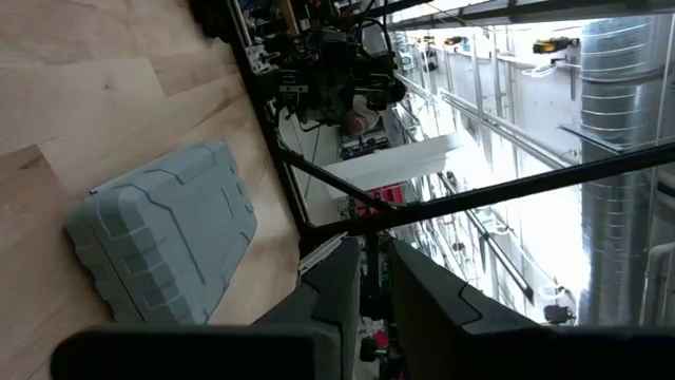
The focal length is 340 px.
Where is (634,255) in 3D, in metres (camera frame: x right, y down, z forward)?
(1.966, 0.420, 2.256)

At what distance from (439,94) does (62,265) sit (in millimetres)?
5057

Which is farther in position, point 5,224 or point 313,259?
point 313,259

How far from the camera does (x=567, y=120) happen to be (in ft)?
9.291

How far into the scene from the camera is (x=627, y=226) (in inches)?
86.77

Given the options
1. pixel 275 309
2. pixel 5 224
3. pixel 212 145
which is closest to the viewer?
pixel 275 309

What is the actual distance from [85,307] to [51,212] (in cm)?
6.4

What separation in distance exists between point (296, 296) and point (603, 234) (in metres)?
2.895

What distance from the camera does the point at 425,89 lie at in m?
4.860

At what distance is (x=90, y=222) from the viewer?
20.9 centimetres

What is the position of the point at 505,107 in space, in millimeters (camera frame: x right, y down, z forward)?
(1779, -923, 3652)

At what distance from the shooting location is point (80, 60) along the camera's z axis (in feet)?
0.867

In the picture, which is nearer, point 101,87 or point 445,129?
point 101,87

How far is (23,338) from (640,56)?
101.80 inches

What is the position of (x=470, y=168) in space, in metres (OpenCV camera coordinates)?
(1.670, -0.315, 4.359)

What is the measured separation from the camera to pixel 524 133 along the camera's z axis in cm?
334.5

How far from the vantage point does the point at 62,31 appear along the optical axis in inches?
10.03

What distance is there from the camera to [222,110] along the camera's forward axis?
0.529 m

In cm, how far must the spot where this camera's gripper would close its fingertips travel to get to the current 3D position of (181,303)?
18.2

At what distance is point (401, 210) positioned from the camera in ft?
2.570

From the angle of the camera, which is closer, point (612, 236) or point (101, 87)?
point (101, 87)

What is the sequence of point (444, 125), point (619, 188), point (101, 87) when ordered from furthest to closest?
point (444, 125)
point (619, 188)
point (101, 87)

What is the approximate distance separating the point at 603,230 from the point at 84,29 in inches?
113.20

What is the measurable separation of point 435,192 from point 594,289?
2.373 metres

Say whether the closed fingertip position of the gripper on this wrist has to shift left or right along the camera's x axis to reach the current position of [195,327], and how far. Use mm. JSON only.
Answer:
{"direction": "left", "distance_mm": 25}

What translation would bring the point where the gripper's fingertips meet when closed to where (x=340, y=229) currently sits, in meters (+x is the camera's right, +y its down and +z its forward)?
(-0.010, 0.068, 0.710)

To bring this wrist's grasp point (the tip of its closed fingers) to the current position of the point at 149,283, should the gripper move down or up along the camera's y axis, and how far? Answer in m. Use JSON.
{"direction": "down", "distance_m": 0.040}
